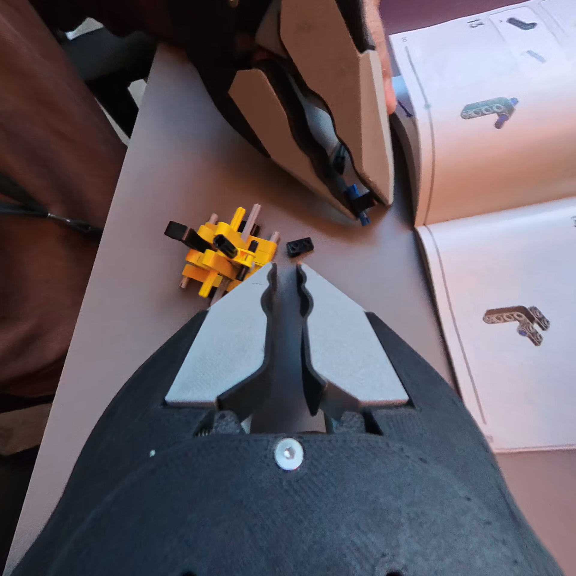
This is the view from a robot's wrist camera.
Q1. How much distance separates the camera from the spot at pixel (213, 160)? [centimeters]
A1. 19.1 centimeters, roughly.

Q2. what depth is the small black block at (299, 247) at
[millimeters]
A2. Somewhere near 154 millimeters.

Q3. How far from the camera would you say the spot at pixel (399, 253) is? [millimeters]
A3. Looks like 146 millimeters.

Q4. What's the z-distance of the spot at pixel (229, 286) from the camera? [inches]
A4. 6.0 inches, roughly.

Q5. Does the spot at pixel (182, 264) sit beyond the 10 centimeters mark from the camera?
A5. Yes.

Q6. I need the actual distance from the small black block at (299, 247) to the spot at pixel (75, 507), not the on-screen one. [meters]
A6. About 0.137 meters, straight-line.

